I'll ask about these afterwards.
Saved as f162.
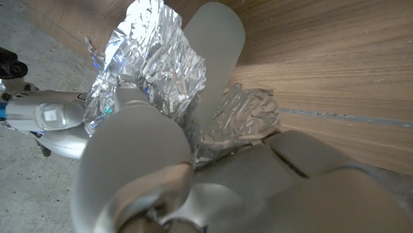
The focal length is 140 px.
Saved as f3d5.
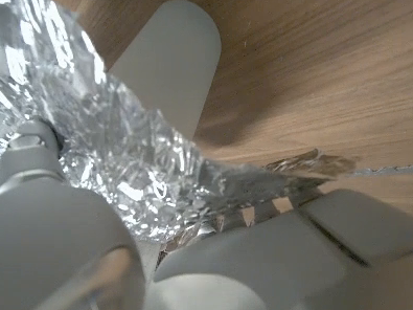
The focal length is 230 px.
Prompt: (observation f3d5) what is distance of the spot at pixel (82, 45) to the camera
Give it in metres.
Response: 0.097

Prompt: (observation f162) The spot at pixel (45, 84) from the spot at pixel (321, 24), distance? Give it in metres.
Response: 0.895

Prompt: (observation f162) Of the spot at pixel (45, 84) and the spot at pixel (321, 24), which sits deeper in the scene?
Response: spot at pixel (45, 84)

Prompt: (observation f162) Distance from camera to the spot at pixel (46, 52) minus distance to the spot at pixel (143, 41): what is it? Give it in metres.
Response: 0.483

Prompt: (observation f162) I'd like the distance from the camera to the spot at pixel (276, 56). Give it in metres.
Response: 0.205

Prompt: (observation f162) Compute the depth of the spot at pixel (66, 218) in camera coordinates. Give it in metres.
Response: 0.701

